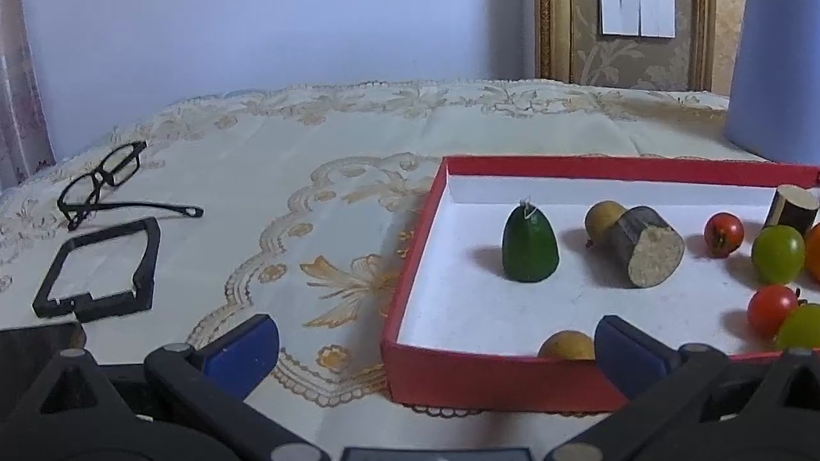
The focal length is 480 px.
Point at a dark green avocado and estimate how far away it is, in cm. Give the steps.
Position in the image: (528, 243)
Edge pixels: (530, 203), (530, 282)
Apparent size = 282 - 203 = 79 px
Physical size ≈ 4.1 cm
Distance from the camera = focal length × physical size / apparent size = 480 × 4.1 / 79 = 24.9 cm
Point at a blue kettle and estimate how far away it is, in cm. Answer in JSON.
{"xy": [796, 101], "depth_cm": 36.3}
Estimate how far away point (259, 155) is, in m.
0.452
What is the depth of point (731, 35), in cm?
90.4
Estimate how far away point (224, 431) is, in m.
0.064
